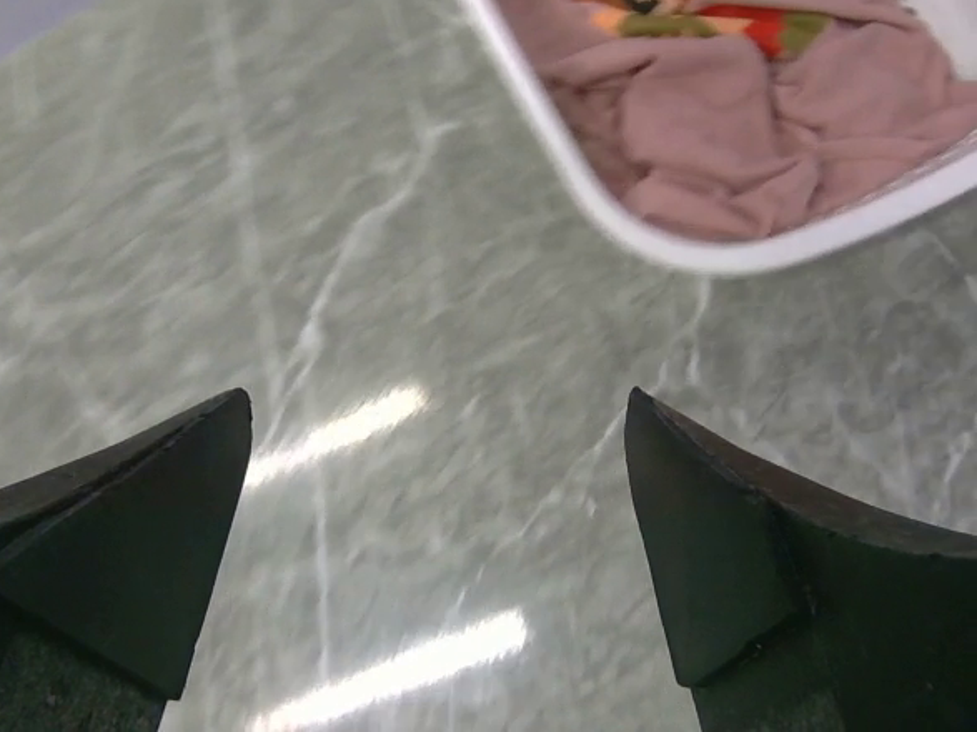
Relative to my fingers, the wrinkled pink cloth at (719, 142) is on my right.
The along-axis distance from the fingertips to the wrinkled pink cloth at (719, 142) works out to 17.5 cm.
